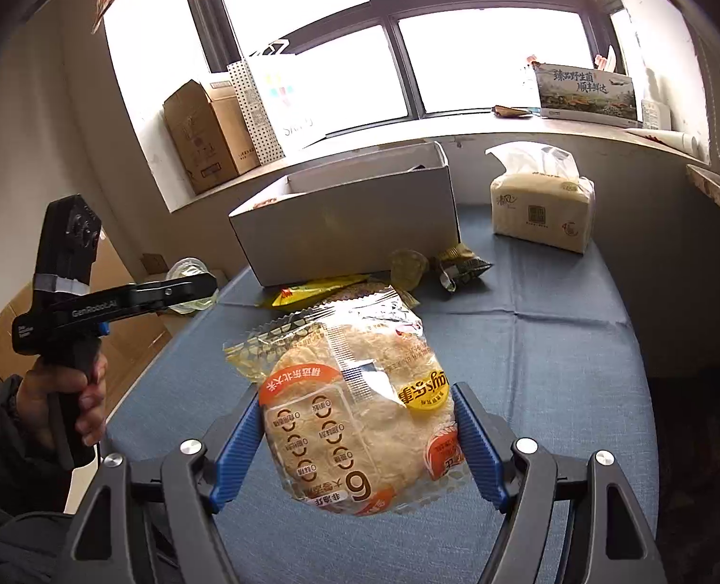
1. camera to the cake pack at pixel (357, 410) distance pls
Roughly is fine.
0.10m
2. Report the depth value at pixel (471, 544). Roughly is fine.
0.11m
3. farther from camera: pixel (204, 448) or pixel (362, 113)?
Pixel (362, 113)
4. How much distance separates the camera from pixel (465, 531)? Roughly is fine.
0.12m
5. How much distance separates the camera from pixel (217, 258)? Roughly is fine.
0.89m
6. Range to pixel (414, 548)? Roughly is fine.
0.12m
